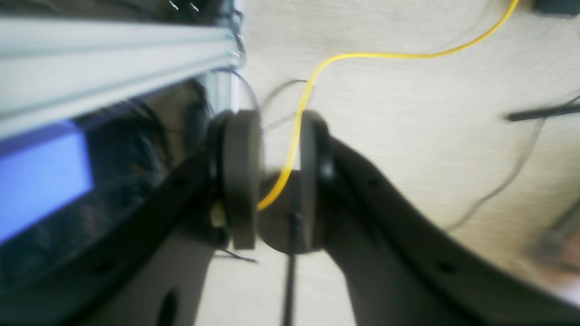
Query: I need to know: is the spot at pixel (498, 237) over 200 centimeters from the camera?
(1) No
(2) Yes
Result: 1
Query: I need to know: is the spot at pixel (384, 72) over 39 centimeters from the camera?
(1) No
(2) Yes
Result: 2
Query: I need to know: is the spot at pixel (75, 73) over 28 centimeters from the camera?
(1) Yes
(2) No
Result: 2
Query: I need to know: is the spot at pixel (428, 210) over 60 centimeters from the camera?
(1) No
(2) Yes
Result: 2
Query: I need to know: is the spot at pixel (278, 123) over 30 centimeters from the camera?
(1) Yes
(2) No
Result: 1
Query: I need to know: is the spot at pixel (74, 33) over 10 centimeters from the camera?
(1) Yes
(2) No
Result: 1
